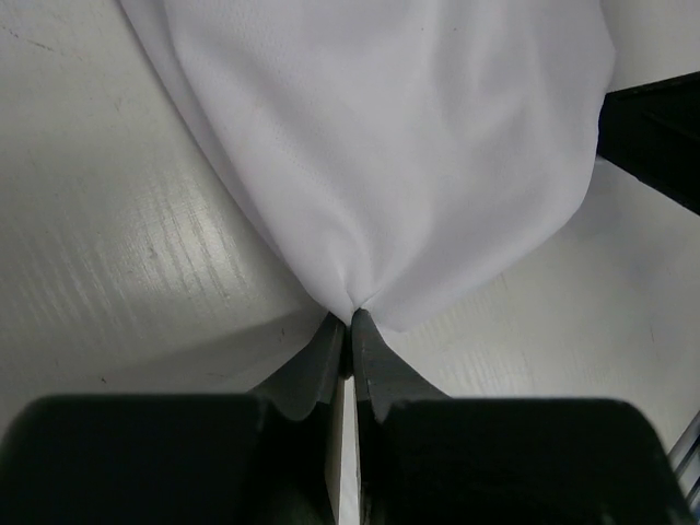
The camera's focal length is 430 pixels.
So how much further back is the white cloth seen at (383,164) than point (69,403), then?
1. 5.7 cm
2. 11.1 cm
2. 11.1 cm
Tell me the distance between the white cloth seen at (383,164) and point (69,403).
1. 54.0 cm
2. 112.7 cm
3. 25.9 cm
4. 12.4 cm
4. 12.4 cm
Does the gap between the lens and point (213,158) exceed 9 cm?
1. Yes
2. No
1. Yes
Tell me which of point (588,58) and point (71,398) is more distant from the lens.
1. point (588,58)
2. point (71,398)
1. point (588,58)
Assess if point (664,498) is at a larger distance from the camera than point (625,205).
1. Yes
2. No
2. No
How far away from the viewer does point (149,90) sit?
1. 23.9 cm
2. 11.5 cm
2. 11.5 cm
